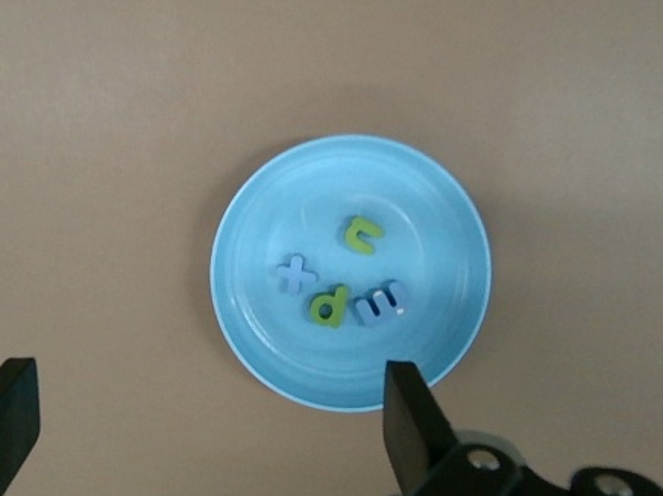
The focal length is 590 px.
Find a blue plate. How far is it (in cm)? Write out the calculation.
Location: (322, 355)
Endpoints: (221, 328), (477, 214)
Size in the image = √((477 − 221)² + (328 − 214)²) = 280 px
True size ≈ 20.0 cm
Distance from the camera = focal length × true size / size in the image = 590 × 20.0 / 280 = 42.1 cm
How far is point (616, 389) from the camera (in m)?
0.448
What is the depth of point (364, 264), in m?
0.439
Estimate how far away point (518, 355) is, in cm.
44.7
